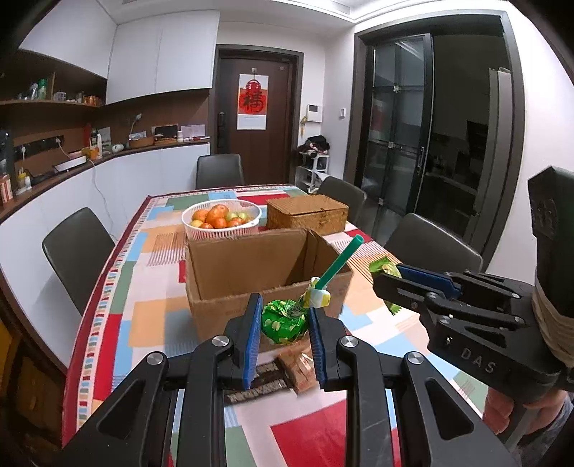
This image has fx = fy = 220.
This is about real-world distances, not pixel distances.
**Question:** how far is it the spot at pixel 452,190 to the spot at pixel 194,94
**Answer:** 344.0 centimetres

**Question:** Which would the camera see as farther away: the spot at pixel 314,414 or the spot at pixel 452,190?
**Answer:** the spot at pixel 452,190

**Question:** How far is the spot at pixel 137,232 from where the picture was taken?
**Answer:** 66.8 centimetres

**Question:** How far away does the spot at pixel 194,94 sit from the point where this was shot?
**Answer:** 163.6 centimetres

**Question:** What's the 3D distance the spot at pixel 137,232 to the spot at pixel 222,373?
**Answer:** 79.4 centimetres

**Question:** Determine the distance from the spot at pixel 314,414 to the spot at pixel 474,230.
**Answer:** 149.3 centimetres

